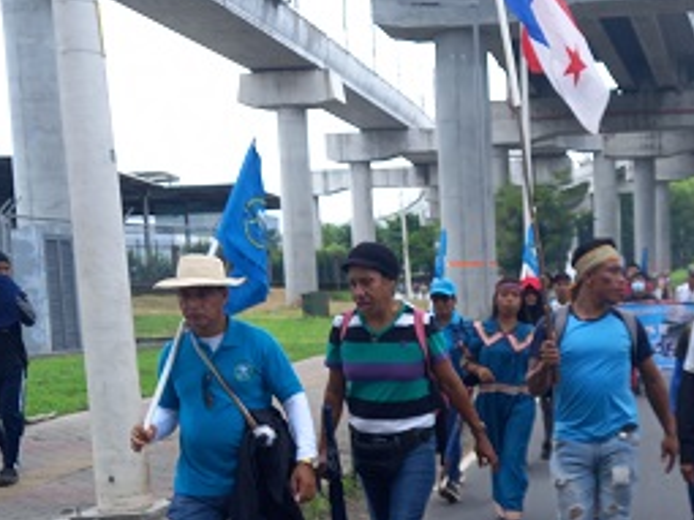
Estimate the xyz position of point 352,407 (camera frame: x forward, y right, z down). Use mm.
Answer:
(5096, 23, 611)

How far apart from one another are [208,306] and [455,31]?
1041 inches

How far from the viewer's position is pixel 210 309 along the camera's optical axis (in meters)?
4.89

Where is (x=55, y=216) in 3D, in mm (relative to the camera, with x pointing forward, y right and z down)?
(24996, -5578, -785)

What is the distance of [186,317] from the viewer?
490 cm

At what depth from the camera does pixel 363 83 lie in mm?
45942

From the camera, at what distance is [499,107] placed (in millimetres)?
48670

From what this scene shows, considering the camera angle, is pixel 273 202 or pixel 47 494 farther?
pixel 273 202

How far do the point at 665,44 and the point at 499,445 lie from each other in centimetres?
3279

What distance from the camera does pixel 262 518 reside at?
4893 millimetres

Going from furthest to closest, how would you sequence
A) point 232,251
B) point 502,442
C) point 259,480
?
point 502,442, point 232,251, point 259,480

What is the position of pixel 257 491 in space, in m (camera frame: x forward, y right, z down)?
(4.81, -0.35, 0.91)

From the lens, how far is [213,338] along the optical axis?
4976 mm

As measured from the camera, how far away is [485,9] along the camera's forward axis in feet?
96.1

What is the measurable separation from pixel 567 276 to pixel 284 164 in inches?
1232

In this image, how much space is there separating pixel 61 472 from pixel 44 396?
6044mm

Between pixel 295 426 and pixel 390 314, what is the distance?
601 millimetres

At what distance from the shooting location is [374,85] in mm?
47833

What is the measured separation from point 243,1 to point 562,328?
27.1 metres

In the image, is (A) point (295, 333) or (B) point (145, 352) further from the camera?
(A) point (295, 333)

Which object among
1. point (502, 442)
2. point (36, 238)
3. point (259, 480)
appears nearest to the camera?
point (259, 480)

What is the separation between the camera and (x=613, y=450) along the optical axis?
16.8 feet

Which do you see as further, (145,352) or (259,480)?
(145,352)
